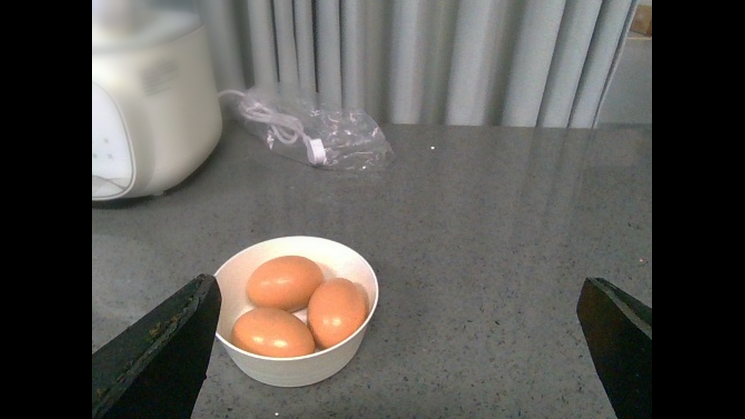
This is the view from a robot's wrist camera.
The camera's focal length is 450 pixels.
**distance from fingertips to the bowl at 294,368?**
190mm

